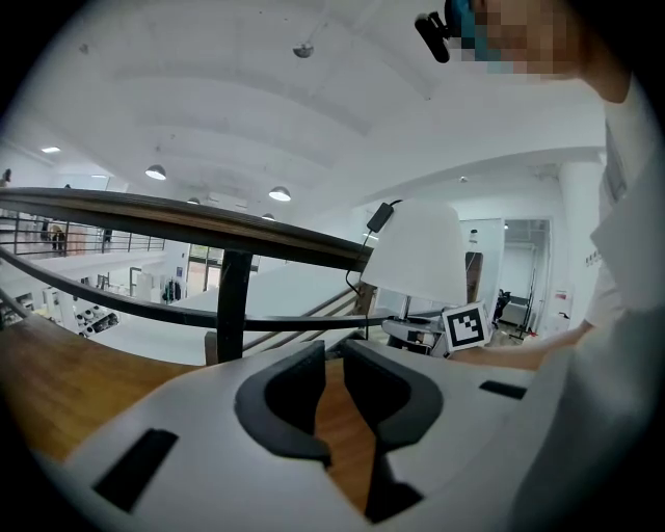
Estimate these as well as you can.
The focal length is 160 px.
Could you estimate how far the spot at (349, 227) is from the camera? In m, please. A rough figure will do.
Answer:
About 3.25 m.
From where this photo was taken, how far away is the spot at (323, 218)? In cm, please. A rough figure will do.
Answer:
About 420 cm.
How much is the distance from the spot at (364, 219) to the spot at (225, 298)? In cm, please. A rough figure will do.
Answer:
About 339 cm.
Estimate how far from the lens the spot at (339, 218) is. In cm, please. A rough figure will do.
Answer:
About 362 cm.
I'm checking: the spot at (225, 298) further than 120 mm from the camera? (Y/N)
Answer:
Y.
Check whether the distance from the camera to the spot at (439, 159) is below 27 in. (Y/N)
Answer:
N.
